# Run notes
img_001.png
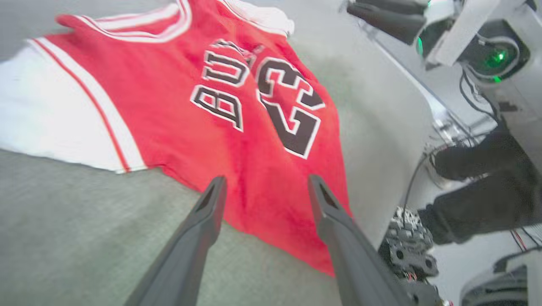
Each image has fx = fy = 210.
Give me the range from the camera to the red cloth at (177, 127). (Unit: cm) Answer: 19
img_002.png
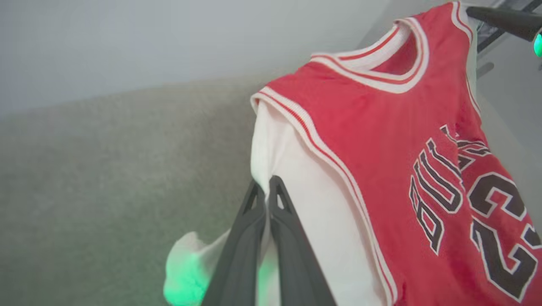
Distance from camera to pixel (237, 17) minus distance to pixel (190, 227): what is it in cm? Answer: 17
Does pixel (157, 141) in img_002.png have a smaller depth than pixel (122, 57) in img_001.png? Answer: yep
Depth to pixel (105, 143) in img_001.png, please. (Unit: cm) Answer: 16
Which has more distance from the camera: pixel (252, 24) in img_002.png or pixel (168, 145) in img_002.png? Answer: pixel (252, 24) in img_002.png
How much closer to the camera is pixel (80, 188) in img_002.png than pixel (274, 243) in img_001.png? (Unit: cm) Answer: 4
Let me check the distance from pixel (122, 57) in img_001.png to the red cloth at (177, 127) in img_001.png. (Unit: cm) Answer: 10
